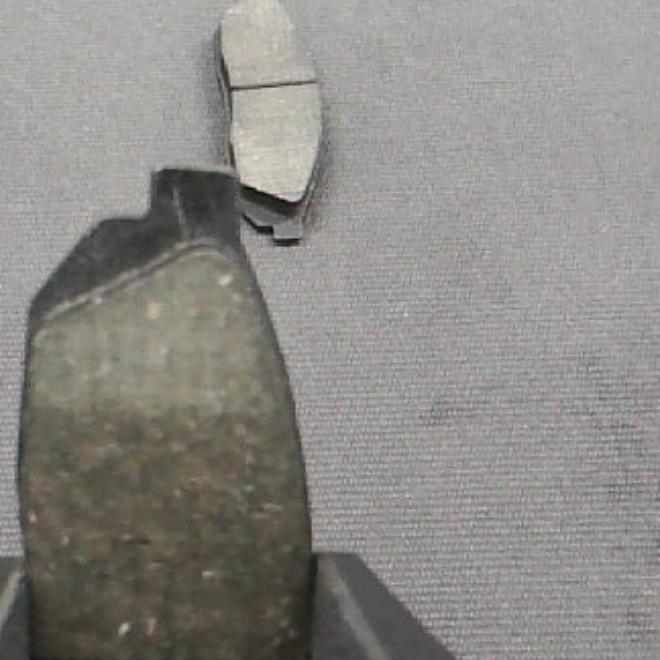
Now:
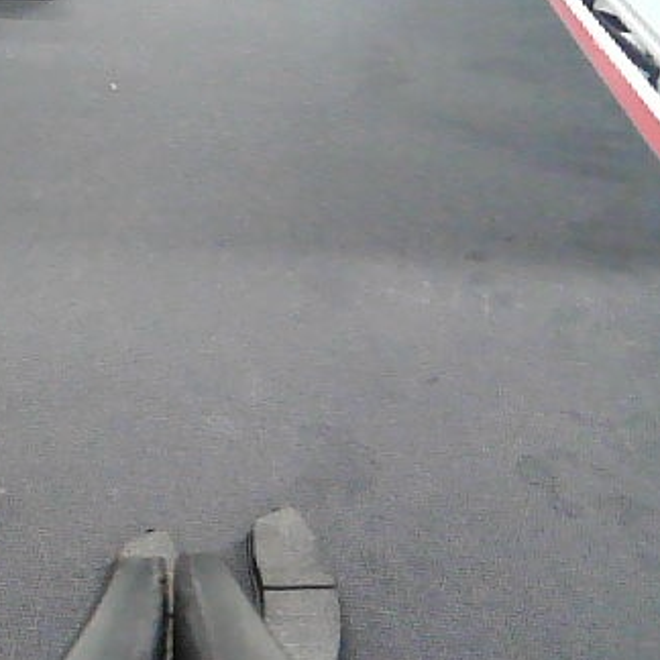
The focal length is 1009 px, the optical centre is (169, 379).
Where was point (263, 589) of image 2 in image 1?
[231, 91]
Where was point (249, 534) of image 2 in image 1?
[217, 31]
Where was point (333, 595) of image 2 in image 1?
[314, 91]
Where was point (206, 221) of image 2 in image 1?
out of view
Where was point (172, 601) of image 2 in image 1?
on the gripper
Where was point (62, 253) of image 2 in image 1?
out of view
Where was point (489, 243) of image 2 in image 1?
out of view
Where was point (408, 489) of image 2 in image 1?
out of view
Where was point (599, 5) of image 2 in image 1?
out of view
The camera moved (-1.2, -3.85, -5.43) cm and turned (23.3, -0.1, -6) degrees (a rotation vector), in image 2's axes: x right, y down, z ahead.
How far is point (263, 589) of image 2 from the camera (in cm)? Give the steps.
Match in image 1: (231, 91)
Lens distortion: small
Corrected for the turn = (231, 91) rotated by (-23.3, 0.1, 6) degrees = (239, 517)
Disparity in y = 517 - 589 = -72 px
Pixels from centre = 517 - 379 = 138 px
Depth = (focal length * move down - pixels from centre * move ahead) / disparity = (1009 * (-3.85) - 138 * (-5.43)) / (-72) = (-3884.65 - (-749.34)) / (-72) = -3135.31 / (-72) = 43.5 cm
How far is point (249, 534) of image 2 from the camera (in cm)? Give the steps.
Match in image 1: (217, 31)
Lens distortion: small
Corrected for the turn = (217, 31) rotated by (-23.3, 0.1, 6) degrees = (230, 460)
Disparity in y = 460 - 534 = -74 px
Pixels from centre = 460 - 379 = 81 px
Depth = (focal length * move down - pixels from centre * move ahead) / disparity = (1009 * (-3.85) - 81 * (-5.43)) / (-74) = (-3884.65 - (-439.83)) / (-74) = -3444.82 / (-74) = 46.6 cm
